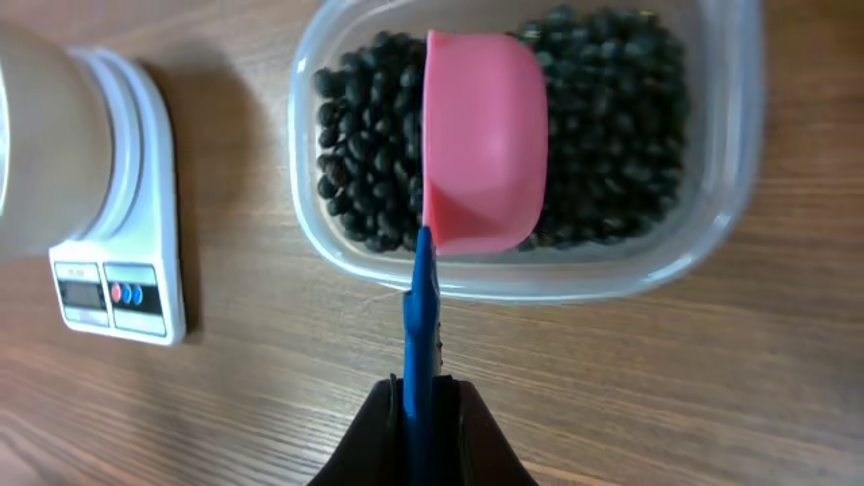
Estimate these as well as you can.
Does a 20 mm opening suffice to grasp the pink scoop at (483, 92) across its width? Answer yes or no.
no

